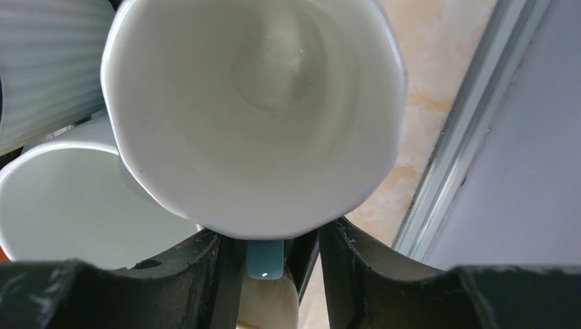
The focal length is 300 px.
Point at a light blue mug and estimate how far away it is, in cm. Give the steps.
Pixel: (265, 259)
Edges: (246, 259), (283, 259)
Span in pixels = 283 - 246 = 37 px
Real span ~ 1.5 cm
Depth = focal length * real span / span in pixels = 300 * 1.5 / 37 = 12.2 cm
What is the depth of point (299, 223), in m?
0.093
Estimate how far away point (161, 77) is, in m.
0.087
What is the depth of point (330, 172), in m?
0.093
